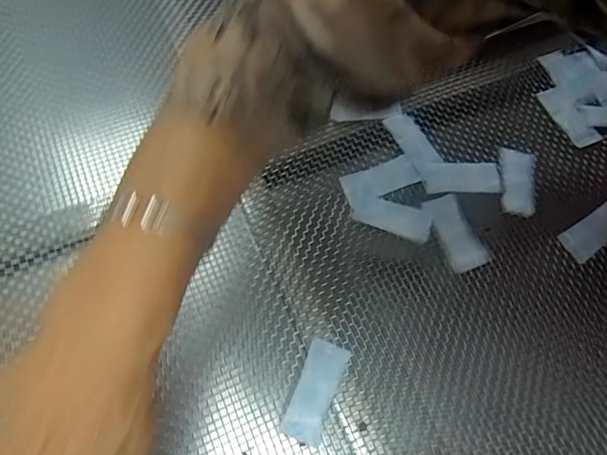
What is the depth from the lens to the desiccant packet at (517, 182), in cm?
39.9
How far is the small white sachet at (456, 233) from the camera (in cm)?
37.6
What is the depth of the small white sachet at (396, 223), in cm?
37.8
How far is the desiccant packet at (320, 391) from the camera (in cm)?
31.5
